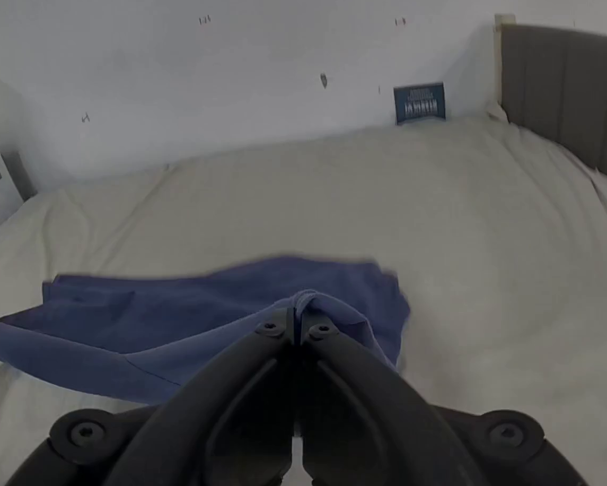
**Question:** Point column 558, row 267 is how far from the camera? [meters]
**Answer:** 0.326

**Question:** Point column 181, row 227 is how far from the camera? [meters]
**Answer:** 0.624

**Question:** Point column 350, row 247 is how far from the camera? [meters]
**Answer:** 0.478

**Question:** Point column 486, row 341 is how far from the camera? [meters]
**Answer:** 0.299

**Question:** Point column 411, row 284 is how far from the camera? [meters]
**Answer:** 0.392

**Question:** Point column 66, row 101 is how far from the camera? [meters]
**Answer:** 0.909

